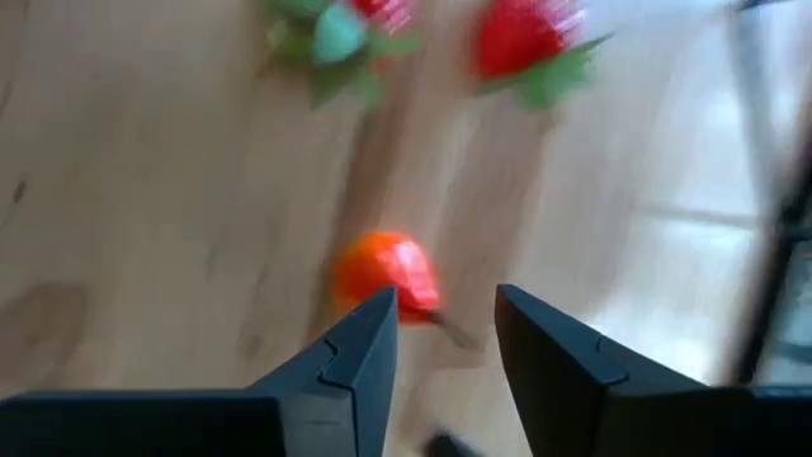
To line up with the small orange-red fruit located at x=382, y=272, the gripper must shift left.
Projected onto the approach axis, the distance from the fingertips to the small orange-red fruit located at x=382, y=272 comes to 0.012 meters.
